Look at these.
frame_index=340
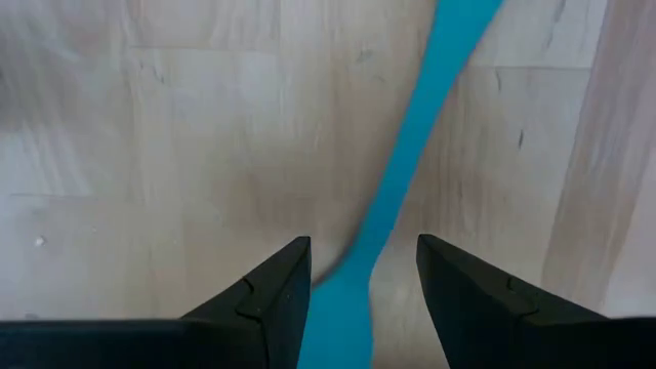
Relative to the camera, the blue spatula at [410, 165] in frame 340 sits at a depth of 10.8 cm.
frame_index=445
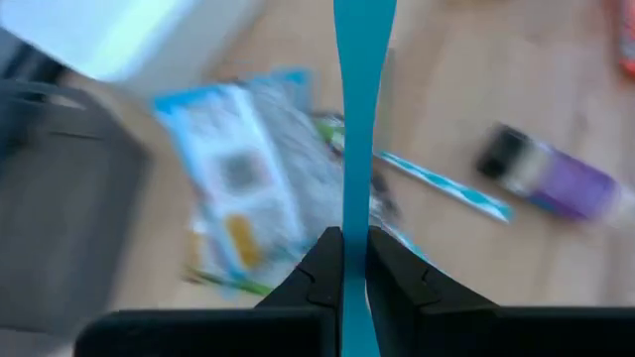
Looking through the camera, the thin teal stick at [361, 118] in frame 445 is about 8.9 cm away.
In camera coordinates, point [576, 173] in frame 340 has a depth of 10.8 cm.
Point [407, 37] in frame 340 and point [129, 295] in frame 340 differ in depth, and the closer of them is point [407, 37] in frame 340.
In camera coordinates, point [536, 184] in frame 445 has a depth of 25.0 cm.
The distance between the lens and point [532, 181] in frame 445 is 25.1 cm.
